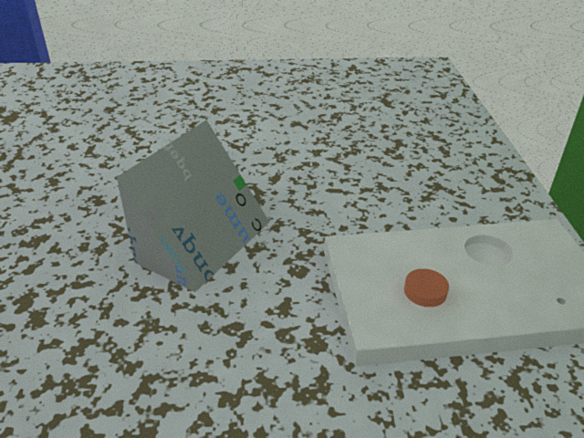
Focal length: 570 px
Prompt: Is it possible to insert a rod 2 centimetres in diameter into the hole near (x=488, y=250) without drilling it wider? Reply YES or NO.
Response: YES

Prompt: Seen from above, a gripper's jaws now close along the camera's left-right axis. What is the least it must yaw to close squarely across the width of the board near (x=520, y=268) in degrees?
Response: 82 degrees

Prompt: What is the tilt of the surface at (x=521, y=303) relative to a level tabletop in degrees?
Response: 0 degrees

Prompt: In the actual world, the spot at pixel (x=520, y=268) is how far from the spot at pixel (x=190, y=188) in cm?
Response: 24 centimetres

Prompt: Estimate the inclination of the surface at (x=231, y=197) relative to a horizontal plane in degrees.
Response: 53 degrees

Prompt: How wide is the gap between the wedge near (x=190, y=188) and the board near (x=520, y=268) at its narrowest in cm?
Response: 6 centimetres

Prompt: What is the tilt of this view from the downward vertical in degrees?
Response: 52 degrees

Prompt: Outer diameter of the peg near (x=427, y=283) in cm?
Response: 3 centimetres

